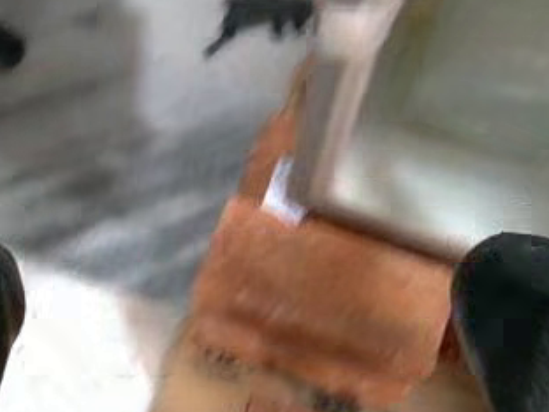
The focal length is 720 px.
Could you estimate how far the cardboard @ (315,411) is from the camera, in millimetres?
727 mm
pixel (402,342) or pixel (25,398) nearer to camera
pixel (402,342)
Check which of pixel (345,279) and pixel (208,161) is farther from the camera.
pixel (208,161)
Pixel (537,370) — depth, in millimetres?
81 mm
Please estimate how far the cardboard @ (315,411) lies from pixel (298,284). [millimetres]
202 mm
